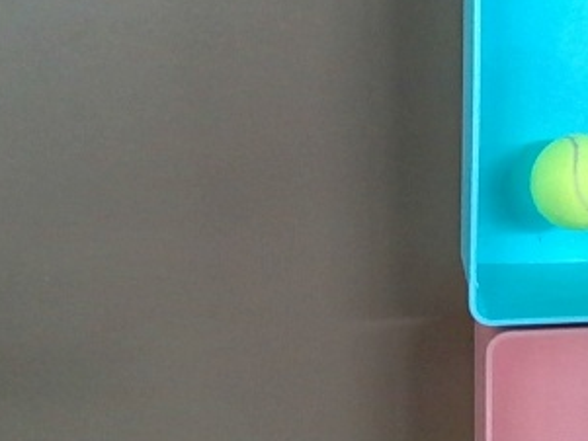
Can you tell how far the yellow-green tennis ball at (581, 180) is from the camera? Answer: ~47.8 cm
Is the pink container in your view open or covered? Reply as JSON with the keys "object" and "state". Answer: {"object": "pink container", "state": "open"}
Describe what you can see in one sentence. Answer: A plain grey-brown surface fills most of the view, with a bright blue tray holding a yellow-green tennis ball and part of a pink tray at the right edge.
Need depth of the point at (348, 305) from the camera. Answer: ~56.8 cm
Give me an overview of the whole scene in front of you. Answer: Most of the view is a bare, dull grey-brown surface. Along the right side are two plastic containers, a bright blue one above a pink one, both cut off by the edge of the picture. A yellow-green tennis ball sits in the blue one and is partly out of view.
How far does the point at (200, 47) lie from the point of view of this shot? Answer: ~53.5 cm
